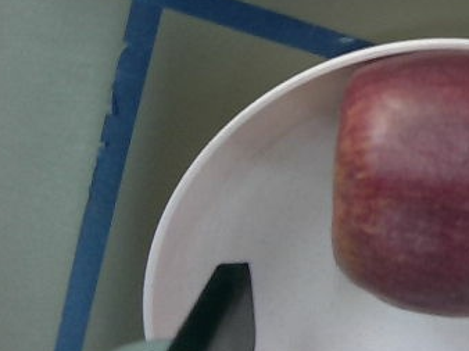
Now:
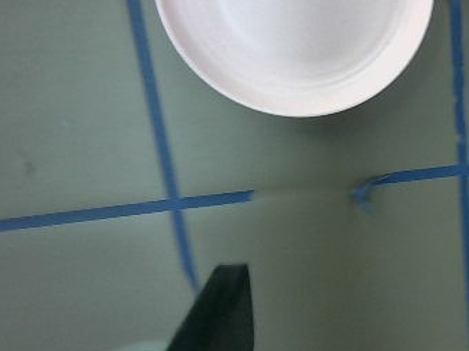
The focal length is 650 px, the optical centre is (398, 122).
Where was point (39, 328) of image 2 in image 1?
out of view
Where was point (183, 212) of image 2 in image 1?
out of view
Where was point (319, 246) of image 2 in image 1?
out of view
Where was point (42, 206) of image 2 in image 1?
out of view
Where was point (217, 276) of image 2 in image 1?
on the gripper
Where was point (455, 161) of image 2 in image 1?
out of view
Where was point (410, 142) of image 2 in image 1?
out of view
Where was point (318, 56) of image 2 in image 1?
out of view
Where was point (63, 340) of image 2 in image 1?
out of view
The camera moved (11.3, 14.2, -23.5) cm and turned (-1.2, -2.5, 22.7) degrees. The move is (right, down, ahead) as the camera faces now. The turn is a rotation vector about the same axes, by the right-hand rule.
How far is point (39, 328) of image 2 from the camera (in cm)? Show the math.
In image 1: out of view, so can't triangulate
Depth ~ 53.4 cm
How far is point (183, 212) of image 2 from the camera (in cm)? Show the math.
In image 1: out of view, so can't triangulate
Depth ~ 52.4 cm
